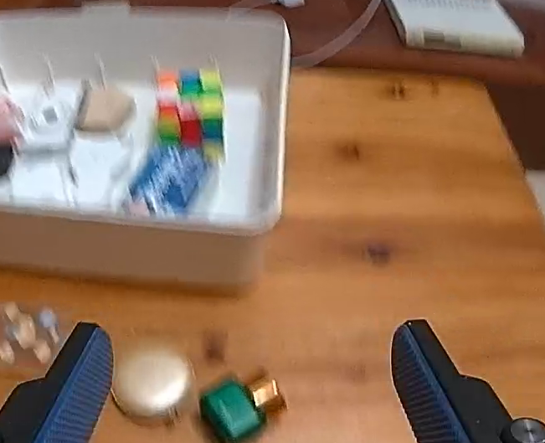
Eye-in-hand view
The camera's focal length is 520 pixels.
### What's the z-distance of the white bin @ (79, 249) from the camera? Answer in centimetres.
31.6cm.

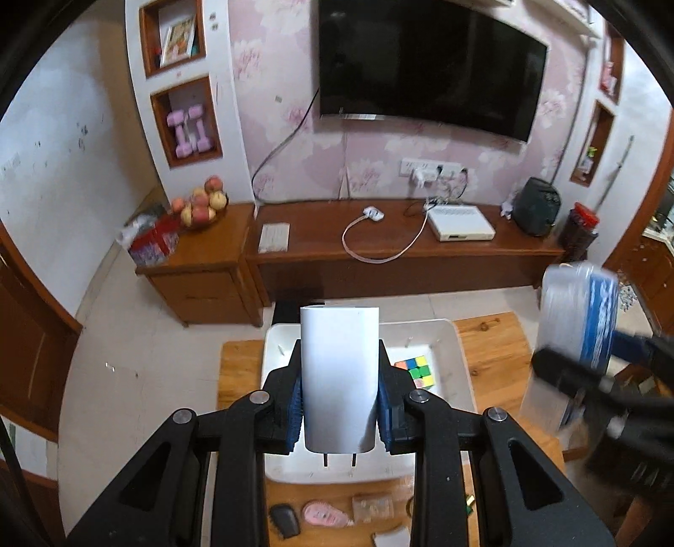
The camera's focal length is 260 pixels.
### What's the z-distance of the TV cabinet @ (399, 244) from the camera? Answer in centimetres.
104.8cm.

